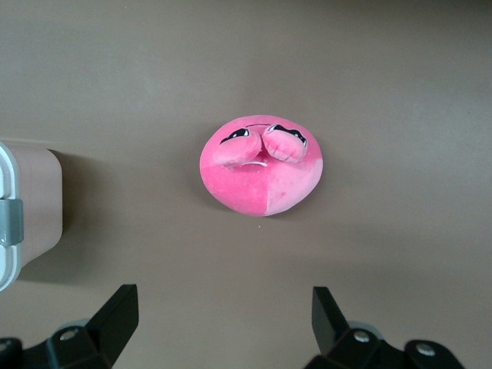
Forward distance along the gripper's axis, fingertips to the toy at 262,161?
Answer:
9.3 inches
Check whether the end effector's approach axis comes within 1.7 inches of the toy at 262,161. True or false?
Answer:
False
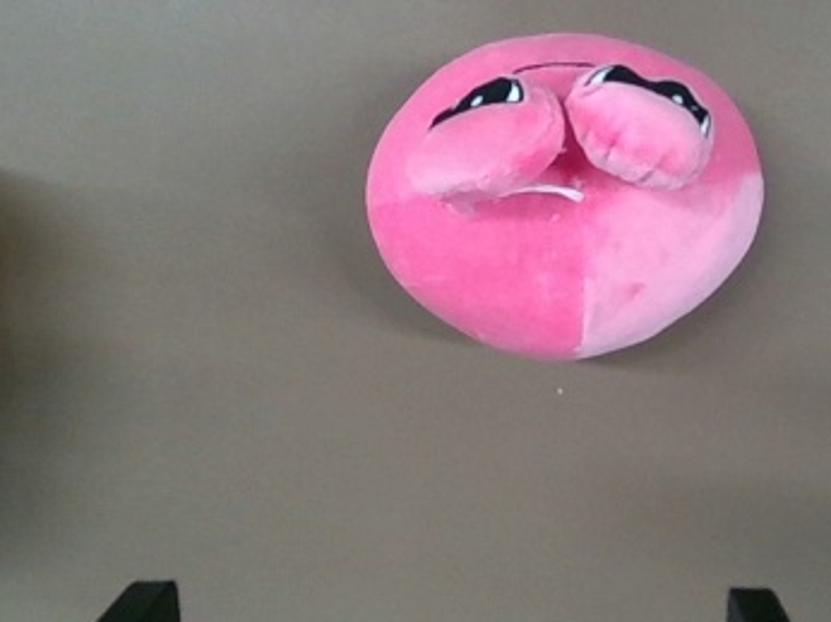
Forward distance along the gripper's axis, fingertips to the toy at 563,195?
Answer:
8.6 inches
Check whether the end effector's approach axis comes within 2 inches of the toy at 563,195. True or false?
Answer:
False
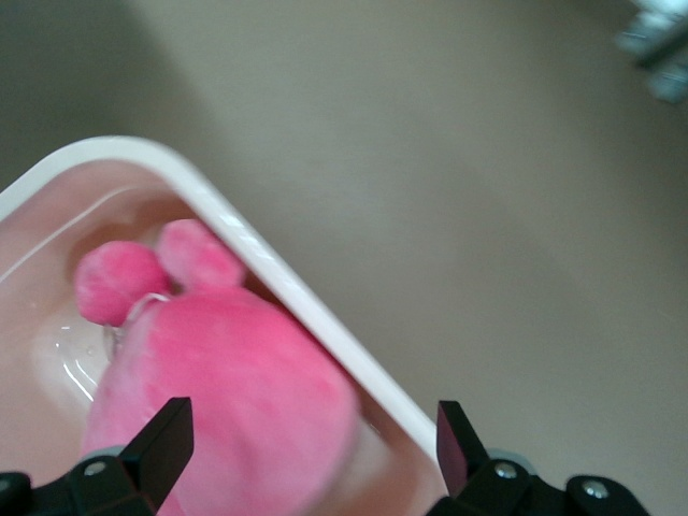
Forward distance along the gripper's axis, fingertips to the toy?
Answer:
2.5 inches
